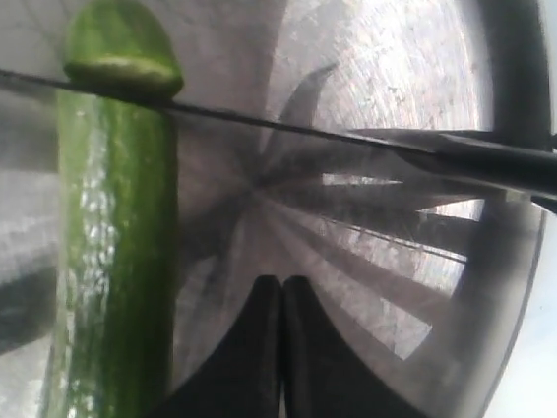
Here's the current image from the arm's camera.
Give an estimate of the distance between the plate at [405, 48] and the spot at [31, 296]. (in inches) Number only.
5.3
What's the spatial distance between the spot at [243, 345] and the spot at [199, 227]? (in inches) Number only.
2.1
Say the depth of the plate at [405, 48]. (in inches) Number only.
6.4
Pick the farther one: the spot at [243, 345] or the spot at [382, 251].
spot at [382, 251]
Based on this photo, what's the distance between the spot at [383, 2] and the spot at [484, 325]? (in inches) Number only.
5.2
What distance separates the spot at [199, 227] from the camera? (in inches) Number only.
5.2
